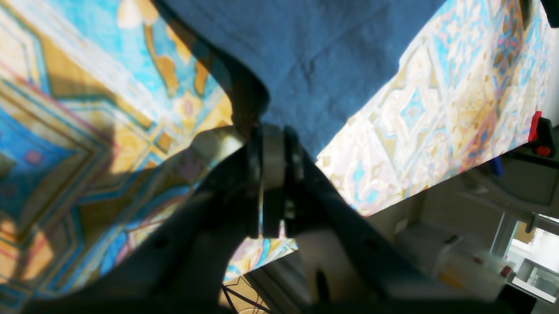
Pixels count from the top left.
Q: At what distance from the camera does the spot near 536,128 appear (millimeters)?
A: 523
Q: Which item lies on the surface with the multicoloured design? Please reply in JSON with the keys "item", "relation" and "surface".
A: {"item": "dark blue-grey cloth", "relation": "on", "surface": "multicoloured patterned surface"}
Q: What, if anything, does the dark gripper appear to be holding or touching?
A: A dark blue-grey cloth
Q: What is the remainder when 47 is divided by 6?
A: The remainder when 47 is divided by 6 is 5.
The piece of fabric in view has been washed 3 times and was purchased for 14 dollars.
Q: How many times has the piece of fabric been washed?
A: The piece of fabric has been washed 3 times.
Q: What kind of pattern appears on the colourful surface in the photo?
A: A colourful geometric pattern
